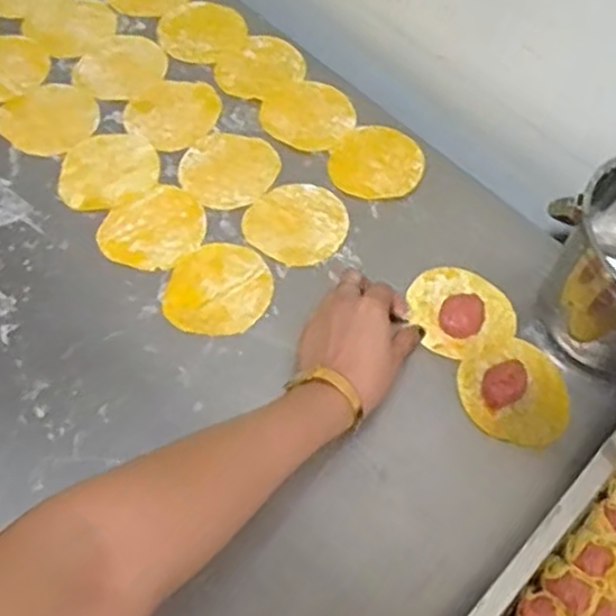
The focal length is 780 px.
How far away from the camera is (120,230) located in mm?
625

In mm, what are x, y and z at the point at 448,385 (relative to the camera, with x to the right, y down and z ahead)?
(106, 58, 599)

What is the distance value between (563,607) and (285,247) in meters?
0.324

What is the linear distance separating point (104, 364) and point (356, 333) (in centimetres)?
18.9

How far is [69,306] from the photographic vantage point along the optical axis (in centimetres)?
59.6

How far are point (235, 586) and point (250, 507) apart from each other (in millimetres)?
124

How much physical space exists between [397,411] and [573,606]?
0.169 m

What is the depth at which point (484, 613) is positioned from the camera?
19.26 inches

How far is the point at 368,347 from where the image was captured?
54.3cm

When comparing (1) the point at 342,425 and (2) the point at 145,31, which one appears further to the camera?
(2) the point at 145,31

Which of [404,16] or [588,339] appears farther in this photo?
[404,16]

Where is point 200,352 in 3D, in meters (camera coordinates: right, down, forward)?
(-0.081, 0.033, 0.591)

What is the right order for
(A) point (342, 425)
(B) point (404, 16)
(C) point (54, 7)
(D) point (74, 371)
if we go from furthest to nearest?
(B) point (404, 16), (C) point (54, 7), (D) point (74, 371), (A) point (342, 425)

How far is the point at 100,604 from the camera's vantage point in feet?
1.105

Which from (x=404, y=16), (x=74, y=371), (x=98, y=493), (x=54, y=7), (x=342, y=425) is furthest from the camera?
(x=404, y=16)

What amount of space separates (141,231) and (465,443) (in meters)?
0.301

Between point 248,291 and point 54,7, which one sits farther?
point 54,7

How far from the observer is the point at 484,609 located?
490mm

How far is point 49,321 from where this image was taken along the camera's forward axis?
0.590 metres

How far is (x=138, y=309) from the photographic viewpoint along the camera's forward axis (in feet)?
1.980

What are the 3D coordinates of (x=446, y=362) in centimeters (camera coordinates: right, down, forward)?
(10.6, 4.1, 60.5)

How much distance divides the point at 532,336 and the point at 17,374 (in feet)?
1.289

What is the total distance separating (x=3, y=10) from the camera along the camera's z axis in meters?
0.693
